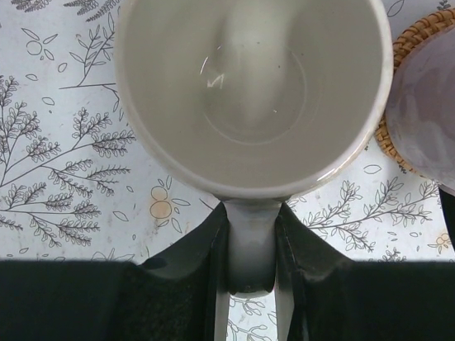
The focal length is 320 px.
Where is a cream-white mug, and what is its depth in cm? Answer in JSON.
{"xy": [253, 64], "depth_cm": 14.2}
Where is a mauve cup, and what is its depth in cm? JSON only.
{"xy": [453, 114], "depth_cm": 11.0}
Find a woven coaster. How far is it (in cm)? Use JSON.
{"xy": [437, 21], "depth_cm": 17.5}
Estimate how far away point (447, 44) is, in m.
0.13
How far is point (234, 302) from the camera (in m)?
0.20
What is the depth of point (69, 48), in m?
0.17
